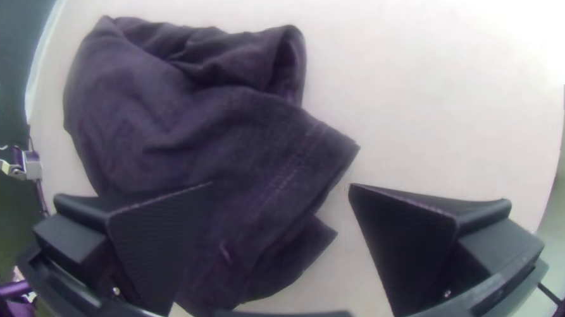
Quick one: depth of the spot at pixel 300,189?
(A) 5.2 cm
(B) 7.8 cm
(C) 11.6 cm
(C)
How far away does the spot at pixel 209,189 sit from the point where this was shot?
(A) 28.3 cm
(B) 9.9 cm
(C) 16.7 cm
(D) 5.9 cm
(B)
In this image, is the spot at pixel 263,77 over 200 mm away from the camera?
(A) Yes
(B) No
(B)
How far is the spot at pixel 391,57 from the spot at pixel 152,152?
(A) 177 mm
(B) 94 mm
(A)
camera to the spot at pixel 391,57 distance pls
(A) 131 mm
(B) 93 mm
(A)
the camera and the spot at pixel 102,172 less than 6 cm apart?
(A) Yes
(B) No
(B)
